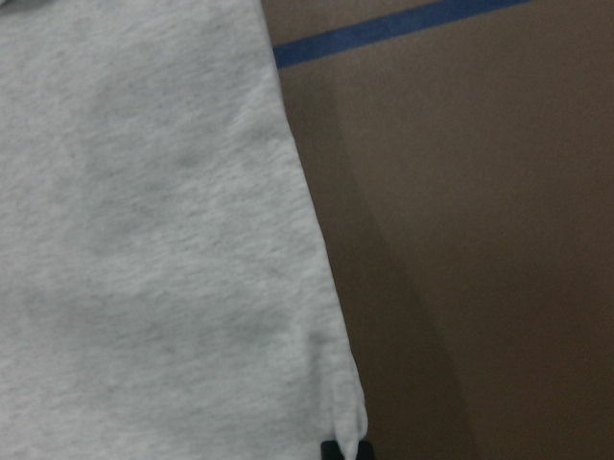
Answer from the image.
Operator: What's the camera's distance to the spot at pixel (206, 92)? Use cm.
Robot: 17.4 centimeters, roughly.
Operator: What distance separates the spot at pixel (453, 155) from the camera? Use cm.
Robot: Somewhere near 17.3 centimeters.
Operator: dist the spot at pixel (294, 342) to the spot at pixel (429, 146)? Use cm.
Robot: About 9.1 centimeters.
